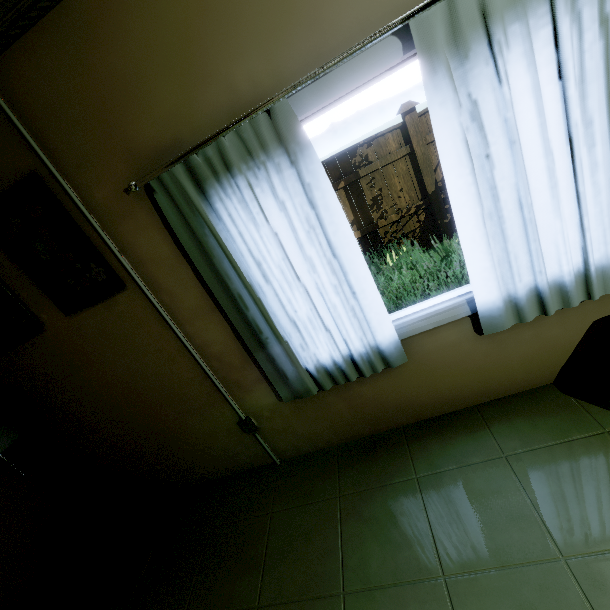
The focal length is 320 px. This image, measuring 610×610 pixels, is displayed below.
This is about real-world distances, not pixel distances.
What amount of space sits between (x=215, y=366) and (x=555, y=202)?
205cm

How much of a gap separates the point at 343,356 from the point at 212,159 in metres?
1.28

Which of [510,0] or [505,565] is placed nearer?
[510,0]

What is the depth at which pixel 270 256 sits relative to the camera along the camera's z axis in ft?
5.56

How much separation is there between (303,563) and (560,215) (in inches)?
88.5

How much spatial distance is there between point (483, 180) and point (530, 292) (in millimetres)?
677

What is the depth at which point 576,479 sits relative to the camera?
61.0 inches

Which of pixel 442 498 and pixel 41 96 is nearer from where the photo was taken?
pixel 41 96

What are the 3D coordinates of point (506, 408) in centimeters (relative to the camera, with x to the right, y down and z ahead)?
(127, 65, 202)

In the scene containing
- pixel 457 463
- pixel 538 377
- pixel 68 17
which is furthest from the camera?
pixel 538 377

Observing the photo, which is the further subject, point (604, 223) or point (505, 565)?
point (604, 223)

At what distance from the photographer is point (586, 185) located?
4.83 ft

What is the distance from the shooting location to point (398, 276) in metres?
5.26

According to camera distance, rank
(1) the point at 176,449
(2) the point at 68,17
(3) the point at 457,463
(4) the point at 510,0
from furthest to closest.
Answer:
(1) the point at 176,449
(3) the point at 457,463
(2) the point at 68,17
(4) the point at 510,0

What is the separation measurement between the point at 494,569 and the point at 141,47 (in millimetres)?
2736

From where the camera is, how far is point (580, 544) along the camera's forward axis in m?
1.35

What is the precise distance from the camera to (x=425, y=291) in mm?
4537

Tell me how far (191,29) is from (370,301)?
4.79 ft

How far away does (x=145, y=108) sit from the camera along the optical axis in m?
1.47

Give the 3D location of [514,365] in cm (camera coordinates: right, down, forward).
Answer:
(129, 38, 198)

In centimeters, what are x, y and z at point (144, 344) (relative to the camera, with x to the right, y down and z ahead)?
(-104, 26, 206)

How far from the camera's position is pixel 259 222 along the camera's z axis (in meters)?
1.61

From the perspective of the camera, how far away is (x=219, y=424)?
2354mm
